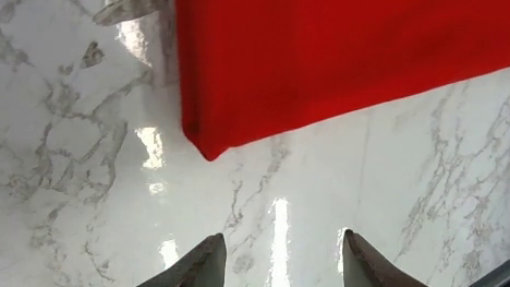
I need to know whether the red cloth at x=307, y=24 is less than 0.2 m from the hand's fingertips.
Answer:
Yes.
